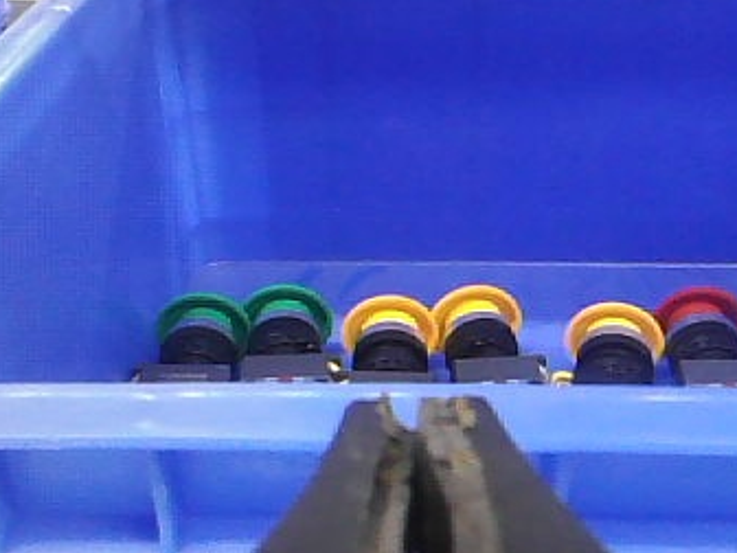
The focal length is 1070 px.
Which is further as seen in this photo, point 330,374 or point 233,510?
point 330,374

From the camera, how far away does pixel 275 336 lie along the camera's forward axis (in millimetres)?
411

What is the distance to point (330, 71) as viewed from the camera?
464mm

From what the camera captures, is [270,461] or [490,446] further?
[270,461]

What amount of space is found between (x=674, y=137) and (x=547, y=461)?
32.5 centimetres

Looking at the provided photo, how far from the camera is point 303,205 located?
19.72 inches

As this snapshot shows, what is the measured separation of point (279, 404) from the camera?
0.18 metres

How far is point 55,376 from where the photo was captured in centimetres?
33.4

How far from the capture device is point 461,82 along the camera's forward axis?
18.25 inches

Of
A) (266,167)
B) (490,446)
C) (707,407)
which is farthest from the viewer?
(266,167)

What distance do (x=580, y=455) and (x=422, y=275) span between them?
0.33 m

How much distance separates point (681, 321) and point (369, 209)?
153mm

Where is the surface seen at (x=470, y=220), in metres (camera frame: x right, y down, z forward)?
(0.048, -0.026, 0.499)

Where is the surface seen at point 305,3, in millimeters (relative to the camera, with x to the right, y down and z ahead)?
(-26, -115, 449)

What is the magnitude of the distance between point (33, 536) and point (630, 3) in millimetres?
339

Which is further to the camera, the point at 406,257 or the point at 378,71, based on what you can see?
the point at 406,257

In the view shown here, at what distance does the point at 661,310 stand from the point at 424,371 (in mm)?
106

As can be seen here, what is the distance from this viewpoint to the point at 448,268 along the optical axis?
0.51 metres

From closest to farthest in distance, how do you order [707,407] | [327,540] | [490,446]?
[327,540], [490,446], [707,407]

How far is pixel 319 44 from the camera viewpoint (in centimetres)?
45.8

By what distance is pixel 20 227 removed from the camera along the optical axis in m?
0.31

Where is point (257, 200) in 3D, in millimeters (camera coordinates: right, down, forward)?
(-51, -35, 501)

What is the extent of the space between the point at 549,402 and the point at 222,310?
26.2 centimetres
